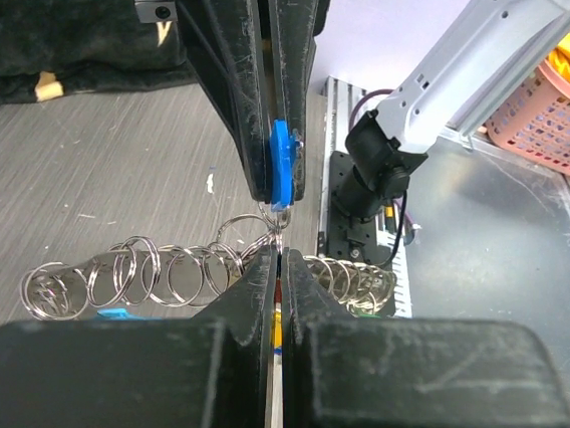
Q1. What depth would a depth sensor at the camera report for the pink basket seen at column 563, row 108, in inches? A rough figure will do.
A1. 28

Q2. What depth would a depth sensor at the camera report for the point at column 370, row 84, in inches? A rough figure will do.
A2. 30

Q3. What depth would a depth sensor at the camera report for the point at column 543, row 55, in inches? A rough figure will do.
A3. 26

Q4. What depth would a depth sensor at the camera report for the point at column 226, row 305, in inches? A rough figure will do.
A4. 4

